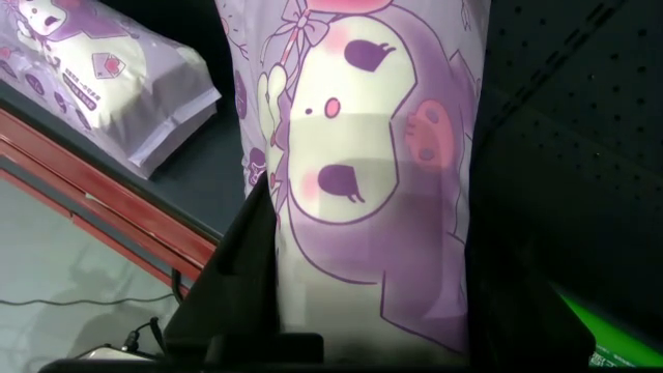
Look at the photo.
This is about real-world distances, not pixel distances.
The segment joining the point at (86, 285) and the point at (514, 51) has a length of 51.2 in.
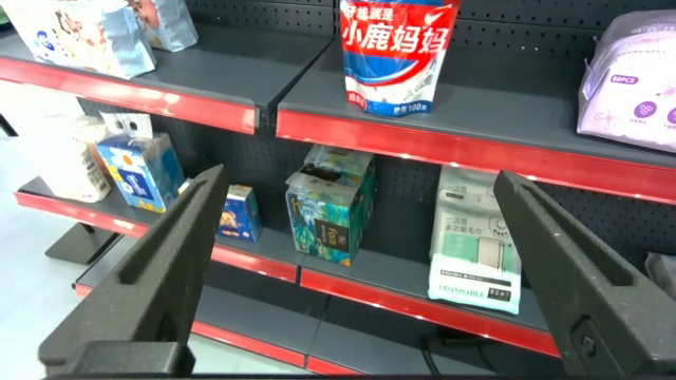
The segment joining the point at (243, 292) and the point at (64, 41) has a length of 29.3 in.
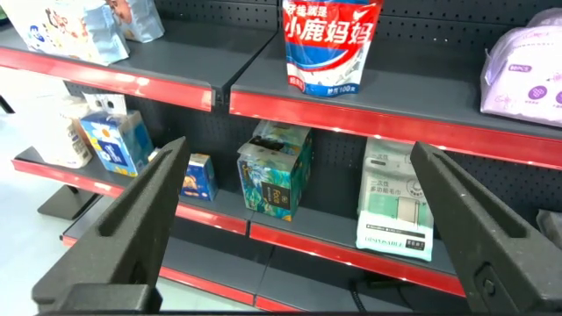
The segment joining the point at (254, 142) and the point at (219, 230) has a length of 20.9 in.
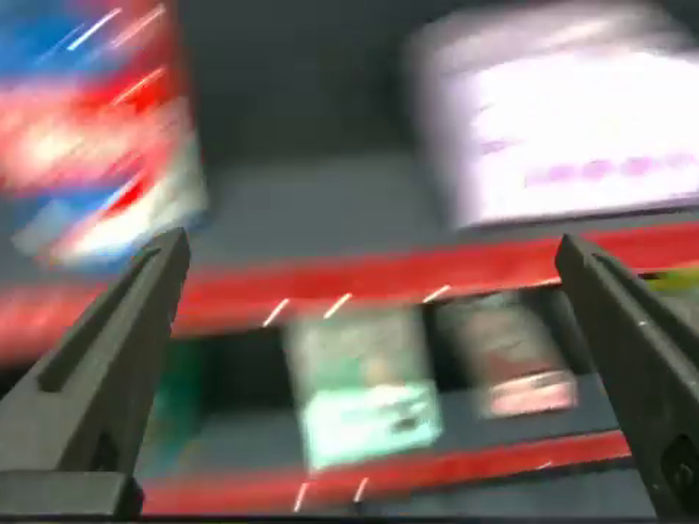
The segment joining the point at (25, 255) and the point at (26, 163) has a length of 4.0 in.
